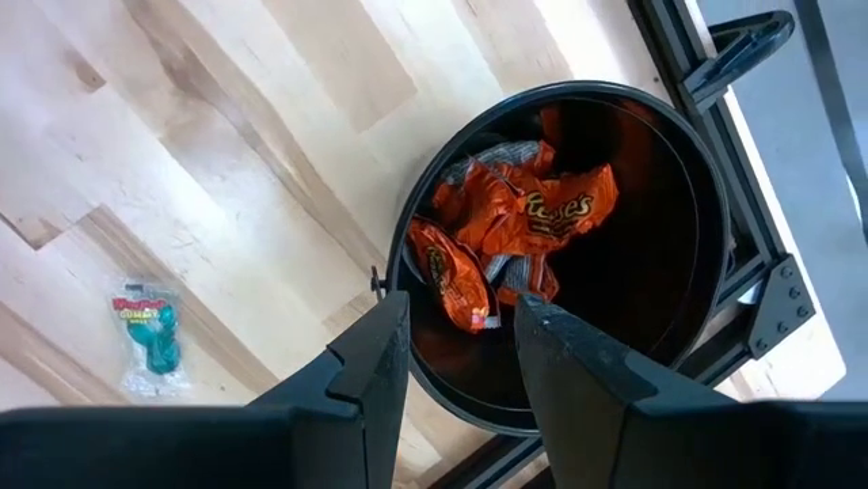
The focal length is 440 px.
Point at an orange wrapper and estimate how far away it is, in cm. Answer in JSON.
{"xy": [448, 262], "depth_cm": 23.7}
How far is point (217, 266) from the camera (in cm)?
25.4
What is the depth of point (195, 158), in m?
0.239
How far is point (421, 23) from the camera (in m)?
0.248
